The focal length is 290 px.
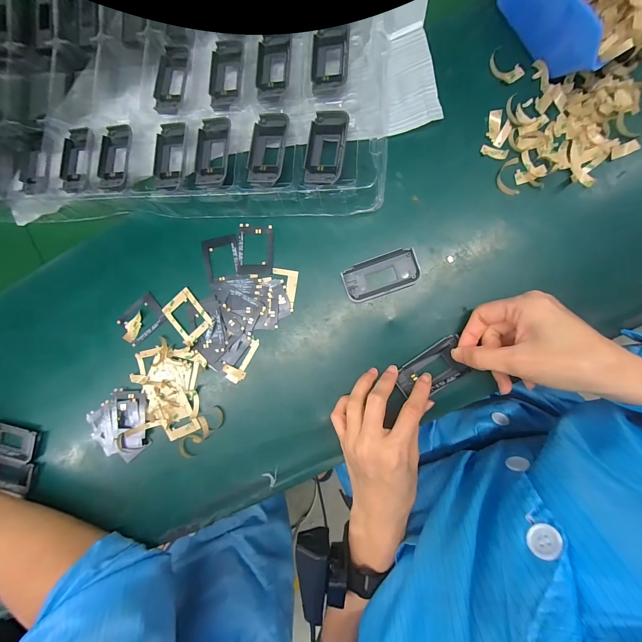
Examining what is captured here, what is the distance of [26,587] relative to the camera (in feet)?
0.949

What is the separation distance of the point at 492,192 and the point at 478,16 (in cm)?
17.6

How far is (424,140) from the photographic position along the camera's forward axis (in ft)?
0.958

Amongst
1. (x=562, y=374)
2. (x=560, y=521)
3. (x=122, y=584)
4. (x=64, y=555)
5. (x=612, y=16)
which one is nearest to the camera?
(x=560, y=521)

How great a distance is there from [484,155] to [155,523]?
20.81 inches

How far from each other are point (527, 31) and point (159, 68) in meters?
0.383

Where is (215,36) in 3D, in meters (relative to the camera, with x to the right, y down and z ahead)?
(-0.117, -0.316, 0.323)

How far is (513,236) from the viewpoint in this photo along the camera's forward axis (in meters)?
0.287

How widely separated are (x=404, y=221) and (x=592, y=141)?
183mm

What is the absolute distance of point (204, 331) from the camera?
12.72 inches

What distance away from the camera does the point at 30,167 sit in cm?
34.7

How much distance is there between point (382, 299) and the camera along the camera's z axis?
0.300m

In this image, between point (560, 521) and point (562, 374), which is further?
point (562, 374)

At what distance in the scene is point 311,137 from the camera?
0.959 ft

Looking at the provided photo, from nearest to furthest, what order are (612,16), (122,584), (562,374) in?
(562,374) < (612,16) < (122,584)

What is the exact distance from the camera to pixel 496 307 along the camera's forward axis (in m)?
0.252

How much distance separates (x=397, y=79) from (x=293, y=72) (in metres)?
0.108

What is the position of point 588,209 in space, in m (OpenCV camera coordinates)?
(0.254, -0.105, 0.276)

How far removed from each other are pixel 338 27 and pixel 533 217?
27.8 centimetres

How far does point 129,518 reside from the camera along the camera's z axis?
33.8cm

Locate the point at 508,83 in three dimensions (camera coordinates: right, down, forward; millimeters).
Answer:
(184, -233, 286)

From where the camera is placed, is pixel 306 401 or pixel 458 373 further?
pixel 306 401

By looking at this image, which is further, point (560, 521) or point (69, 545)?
point (69, 545)
